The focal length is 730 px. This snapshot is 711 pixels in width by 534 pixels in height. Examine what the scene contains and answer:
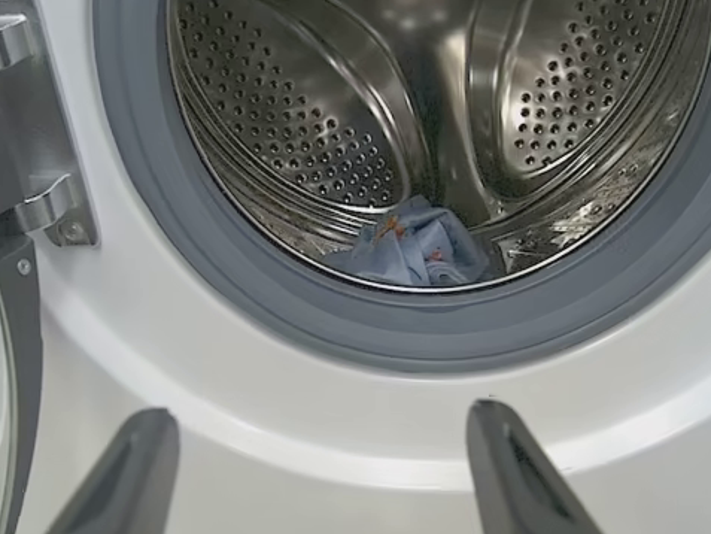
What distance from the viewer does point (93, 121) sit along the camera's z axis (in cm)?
34.3

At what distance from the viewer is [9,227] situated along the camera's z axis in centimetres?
31.9

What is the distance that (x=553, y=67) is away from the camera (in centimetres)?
67.2

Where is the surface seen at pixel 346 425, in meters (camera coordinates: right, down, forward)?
(-0.006, 0.095, 0.433)

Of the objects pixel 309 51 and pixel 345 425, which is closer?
pixel 345 425

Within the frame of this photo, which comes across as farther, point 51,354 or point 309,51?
point 309,51

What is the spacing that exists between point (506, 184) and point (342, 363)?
1.188 ft

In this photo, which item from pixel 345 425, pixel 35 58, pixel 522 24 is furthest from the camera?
pixel 522 24

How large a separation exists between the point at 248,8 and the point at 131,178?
0.337m

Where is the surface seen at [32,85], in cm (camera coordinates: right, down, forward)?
(-14.4, -8.1, 32.3)

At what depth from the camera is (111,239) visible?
14.69 inches

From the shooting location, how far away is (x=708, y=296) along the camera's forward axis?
15.23 inches

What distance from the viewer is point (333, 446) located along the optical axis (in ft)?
1.438

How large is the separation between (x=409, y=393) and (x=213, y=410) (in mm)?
114

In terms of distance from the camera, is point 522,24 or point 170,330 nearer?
point 170,330

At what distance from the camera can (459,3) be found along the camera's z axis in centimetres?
63.0

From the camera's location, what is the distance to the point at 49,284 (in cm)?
37.8

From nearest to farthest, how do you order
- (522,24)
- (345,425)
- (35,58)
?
1. (35,58)
2. (345,425)
3. (522,24)

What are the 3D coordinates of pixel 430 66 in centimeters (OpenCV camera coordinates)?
(6.5, -17.8, 65.7)

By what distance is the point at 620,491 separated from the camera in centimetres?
43.1

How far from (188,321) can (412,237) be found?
0.634ft

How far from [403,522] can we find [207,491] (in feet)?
0.400

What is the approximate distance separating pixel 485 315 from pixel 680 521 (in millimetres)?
184
